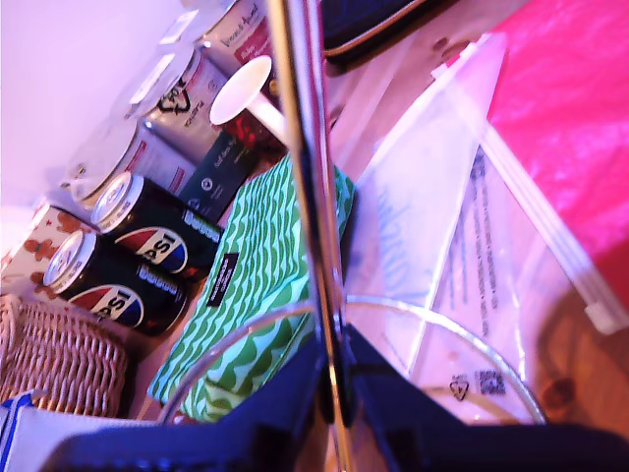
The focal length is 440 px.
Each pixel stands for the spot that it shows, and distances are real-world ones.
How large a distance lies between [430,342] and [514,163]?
12.1cm

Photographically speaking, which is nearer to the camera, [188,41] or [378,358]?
[378,358]

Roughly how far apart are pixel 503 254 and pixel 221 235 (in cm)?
27.4

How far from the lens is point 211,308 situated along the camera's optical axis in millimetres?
380

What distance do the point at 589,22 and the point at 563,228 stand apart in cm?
15.7

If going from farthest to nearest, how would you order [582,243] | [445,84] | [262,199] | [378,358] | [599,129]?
[262,199]
[445,84]
[599,129]
[582,243]
[378,358]

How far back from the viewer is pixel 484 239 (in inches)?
10.21

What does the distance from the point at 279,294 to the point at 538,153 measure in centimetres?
17.8

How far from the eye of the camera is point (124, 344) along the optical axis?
0.477 metres

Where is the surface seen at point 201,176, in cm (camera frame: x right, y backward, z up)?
(-12.6, -46.9, 6.8)

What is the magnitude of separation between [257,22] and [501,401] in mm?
430

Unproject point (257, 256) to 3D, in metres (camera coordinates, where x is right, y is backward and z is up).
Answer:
(-0.051, -0.360, -0.012)

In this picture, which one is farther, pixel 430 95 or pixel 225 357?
pixel 430 95

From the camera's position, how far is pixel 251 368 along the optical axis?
262 mm

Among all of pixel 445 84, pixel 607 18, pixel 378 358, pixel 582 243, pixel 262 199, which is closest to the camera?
pixel 378 358

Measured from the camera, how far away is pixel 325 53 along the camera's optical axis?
0.468 m

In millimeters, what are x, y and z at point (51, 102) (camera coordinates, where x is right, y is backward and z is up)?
(-338, -559, 173)

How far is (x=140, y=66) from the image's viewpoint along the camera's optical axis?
61.3 centimetres

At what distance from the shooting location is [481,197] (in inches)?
10.86

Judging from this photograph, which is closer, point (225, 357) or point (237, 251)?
point (225, 357)

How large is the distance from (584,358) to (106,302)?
0.359 m

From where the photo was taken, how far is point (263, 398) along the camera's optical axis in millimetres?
89

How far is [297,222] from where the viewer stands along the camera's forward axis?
308mm
